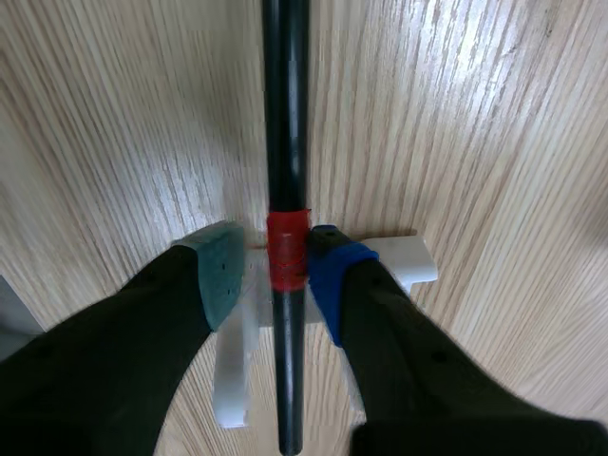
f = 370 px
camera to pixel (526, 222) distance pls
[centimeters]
16.1 centimeters
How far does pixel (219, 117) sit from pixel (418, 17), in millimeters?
65 millimeters
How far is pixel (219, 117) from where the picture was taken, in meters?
0.116 meters
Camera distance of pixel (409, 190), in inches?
5.6 inches
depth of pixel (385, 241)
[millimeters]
150 millimeters
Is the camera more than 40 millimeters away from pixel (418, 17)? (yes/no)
Yes
